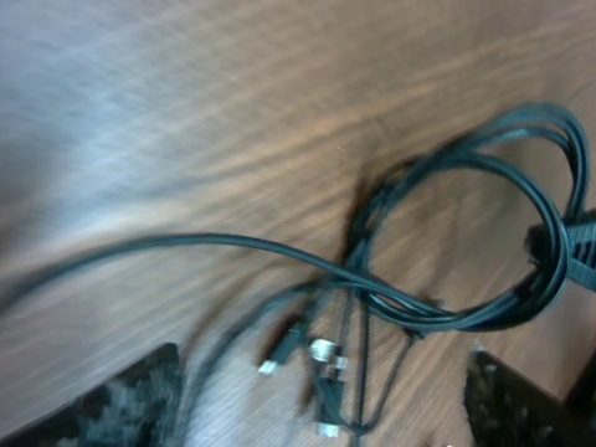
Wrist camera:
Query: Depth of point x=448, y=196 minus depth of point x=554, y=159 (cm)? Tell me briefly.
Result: Something like -8.1 cm.
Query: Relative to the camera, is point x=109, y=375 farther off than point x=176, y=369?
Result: yep
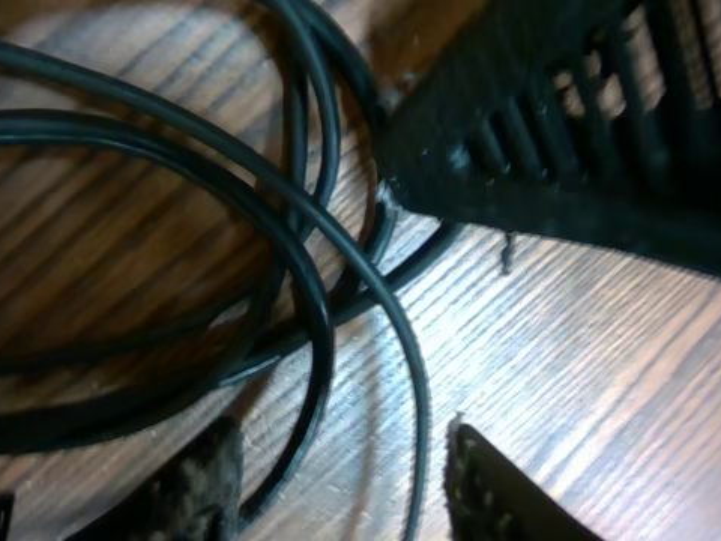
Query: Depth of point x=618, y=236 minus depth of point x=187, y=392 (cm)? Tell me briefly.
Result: Something like -3.5 cm.
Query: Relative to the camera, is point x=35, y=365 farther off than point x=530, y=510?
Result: yep
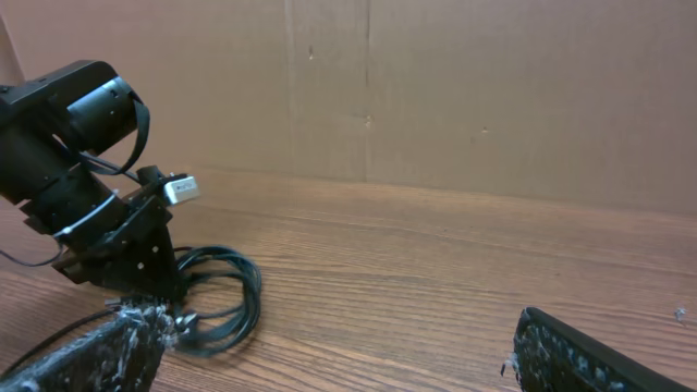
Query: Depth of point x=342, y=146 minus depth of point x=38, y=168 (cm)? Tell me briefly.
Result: Something like 37.8 cm.
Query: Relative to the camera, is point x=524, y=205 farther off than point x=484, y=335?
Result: yep
